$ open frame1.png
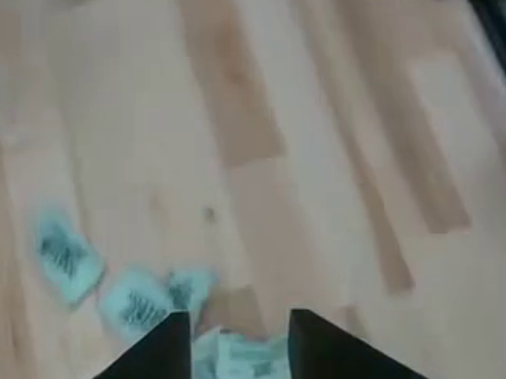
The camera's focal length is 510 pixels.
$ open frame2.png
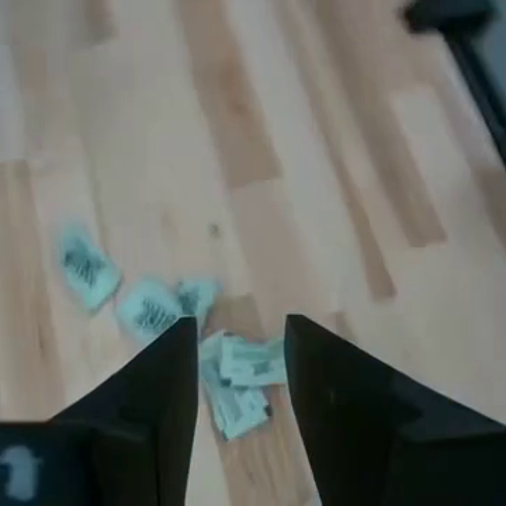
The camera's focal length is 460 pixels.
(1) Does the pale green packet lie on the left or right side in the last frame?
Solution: left
